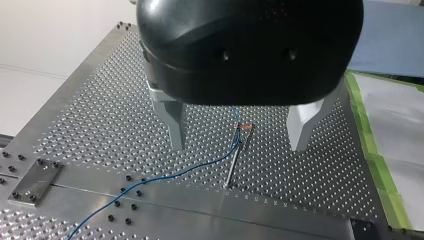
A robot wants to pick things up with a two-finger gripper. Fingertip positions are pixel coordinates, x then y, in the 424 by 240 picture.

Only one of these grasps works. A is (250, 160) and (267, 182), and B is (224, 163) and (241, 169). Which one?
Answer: B

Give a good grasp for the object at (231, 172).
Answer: [[226, 163], [240, 167]]

